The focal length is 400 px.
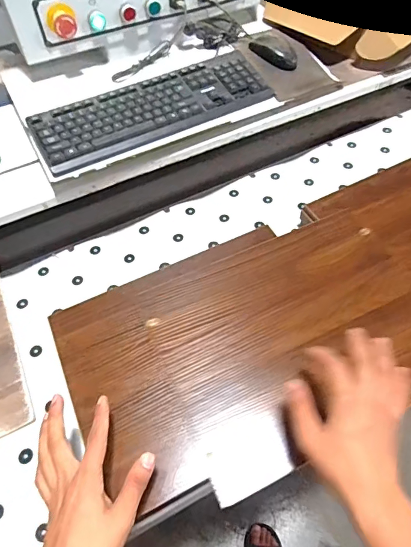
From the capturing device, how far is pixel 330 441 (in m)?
0.382

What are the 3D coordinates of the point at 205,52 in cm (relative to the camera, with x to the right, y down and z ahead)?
(0.1, -44.9, 80.5)

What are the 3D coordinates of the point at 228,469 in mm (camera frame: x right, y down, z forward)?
(27, 228, 460)

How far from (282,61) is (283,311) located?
53.2 cm

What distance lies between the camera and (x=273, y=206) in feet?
2.573

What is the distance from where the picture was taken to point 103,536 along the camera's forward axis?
367mm

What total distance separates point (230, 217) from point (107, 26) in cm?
40.2

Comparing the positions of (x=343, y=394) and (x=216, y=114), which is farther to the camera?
(x=216, y=114)

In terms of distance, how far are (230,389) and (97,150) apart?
440 mm

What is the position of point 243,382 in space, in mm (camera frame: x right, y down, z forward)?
(49, 142, 512)

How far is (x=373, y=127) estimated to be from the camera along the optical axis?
2.933 feet

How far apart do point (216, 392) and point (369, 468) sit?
0.204 meters

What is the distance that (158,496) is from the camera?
1.481ft

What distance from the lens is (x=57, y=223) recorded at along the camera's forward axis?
3.679ft

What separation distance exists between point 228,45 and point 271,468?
76.4 cm

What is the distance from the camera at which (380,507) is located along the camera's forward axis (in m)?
0.342

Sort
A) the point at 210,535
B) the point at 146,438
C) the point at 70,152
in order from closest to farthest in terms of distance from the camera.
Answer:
the point at 146,438
the point at 70,152
the point at 210,535

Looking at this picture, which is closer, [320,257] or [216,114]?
[320,257]

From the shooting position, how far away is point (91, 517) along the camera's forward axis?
0.373 metres

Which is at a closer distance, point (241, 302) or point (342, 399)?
point (342, 399)

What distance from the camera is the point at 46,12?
0.643 m

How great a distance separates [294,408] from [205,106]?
53.9 centimetres

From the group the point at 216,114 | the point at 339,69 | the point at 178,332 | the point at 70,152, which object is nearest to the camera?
the point at 178,332
